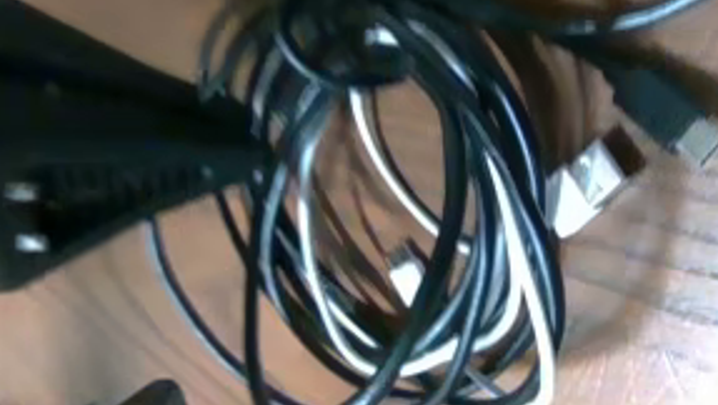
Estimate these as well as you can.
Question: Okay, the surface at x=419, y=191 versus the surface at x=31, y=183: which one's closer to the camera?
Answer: surface at x=31, y=183

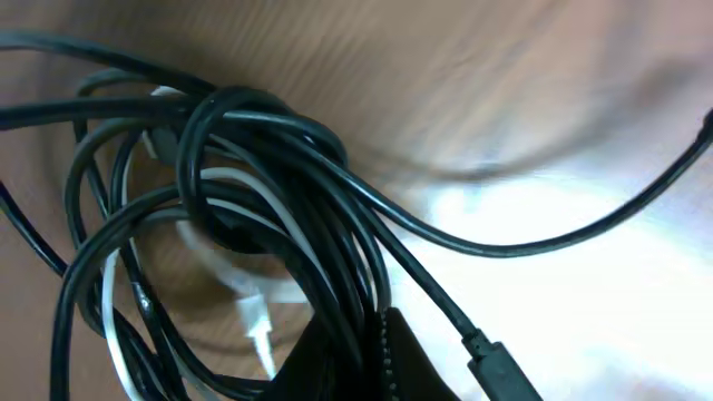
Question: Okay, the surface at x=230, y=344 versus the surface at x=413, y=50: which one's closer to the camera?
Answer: surface at x=413, y=50

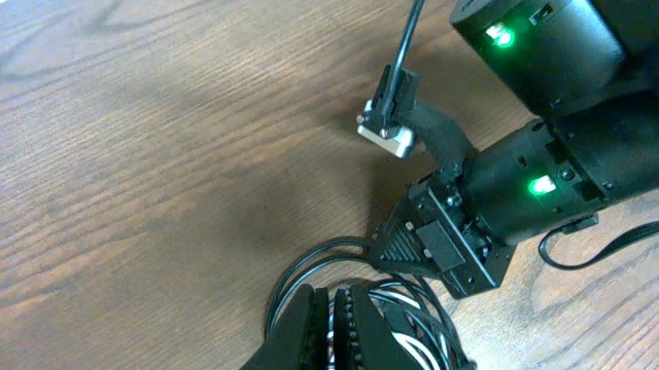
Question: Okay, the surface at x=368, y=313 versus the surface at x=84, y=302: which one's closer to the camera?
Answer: surface at x=368, y=313

